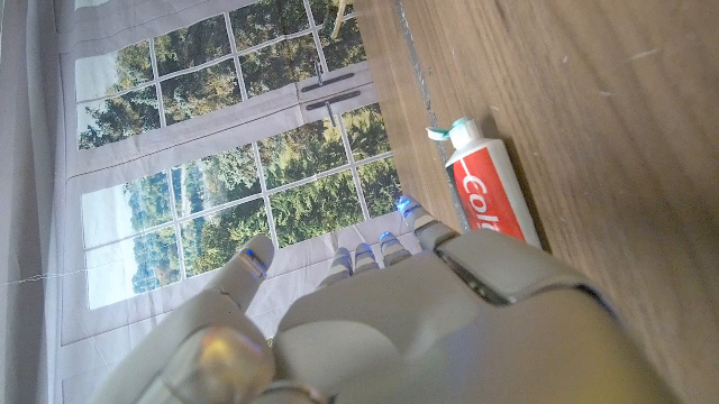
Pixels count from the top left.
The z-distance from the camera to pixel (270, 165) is 55.6 cm.
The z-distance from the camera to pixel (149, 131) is 58.5 cm.
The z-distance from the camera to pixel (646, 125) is 8.8 cm.
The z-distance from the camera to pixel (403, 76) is 34.4 cm.
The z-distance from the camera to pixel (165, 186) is 55.6 cm.
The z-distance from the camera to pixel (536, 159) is 14.1 cm.
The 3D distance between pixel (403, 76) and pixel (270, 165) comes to 34.0 cm.
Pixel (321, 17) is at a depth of 61.1 cm.
